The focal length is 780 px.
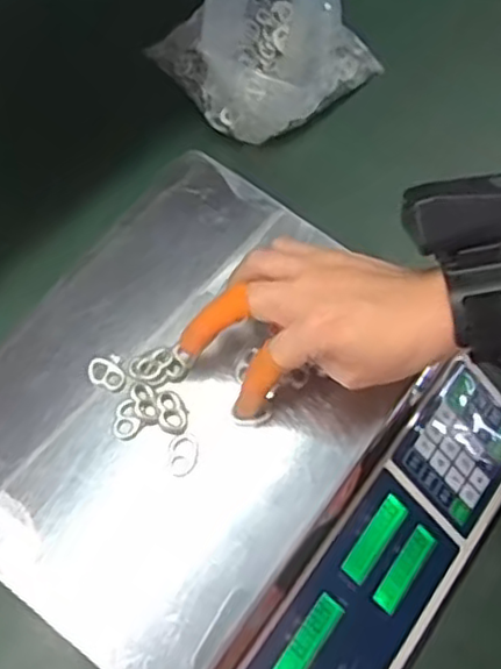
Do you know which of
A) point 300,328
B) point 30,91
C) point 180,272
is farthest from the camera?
point 30,91

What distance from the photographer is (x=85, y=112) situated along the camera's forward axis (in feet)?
3.29

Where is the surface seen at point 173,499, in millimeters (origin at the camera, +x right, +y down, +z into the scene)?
(-44, 93, 451)

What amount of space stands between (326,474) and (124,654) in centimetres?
14.7

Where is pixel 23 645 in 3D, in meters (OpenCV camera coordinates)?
(-0.149, 0.203, 0.526)

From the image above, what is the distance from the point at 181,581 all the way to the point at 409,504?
0.518 feet

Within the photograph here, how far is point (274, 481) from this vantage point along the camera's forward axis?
0.46 m

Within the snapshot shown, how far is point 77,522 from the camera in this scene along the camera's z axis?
0.44m

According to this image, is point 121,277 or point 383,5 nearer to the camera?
point 121,277

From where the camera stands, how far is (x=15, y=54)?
0.95m

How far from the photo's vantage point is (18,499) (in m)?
0.45

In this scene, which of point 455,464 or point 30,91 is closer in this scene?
point 455,464

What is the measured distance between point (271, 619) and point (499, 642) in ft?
0.57

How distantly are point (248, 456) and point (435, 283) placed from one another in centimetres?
14.8

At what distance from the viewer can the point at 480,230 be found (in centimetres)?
40.5

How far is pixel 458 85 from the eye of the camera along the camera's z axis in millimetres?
740

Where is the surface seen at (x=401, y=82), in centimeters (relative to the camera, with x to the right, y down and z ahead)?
(14.5, -24.2, 73.4)

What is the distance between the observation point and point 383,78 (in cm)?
72.9

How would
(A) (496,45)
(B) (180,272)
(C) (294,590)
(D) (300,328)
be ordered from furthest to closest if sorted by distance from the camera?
(A) (496,45)
(B) (180,272)
(C) (294,590)
(D) (300,328)

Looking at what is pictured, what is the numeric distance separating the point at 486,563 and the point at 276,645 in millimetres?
167

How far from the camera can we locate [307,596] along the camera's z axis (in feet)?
1.55

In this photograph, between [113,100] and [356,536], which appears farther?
[113,100]
